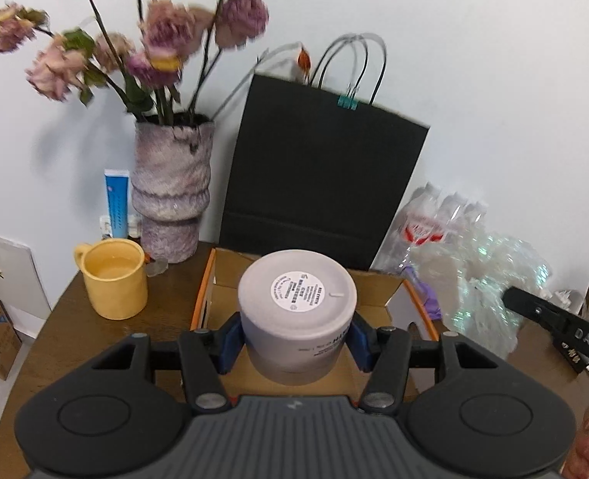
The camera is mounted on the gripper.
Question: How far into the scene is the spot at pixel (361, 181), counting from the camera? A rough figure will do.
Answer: 40cm.

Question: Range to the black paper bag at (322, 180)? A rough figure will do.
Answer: 40cm.

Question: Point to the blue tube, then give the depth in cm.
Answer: (116, 203), 42cm

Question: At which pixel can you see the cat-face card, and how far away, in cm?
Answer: I don't see a cat-face card.

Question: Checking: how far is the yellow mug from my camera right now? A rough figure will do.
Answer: 31cm.

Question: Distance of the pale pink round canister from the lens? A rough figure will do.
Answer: 11cm.

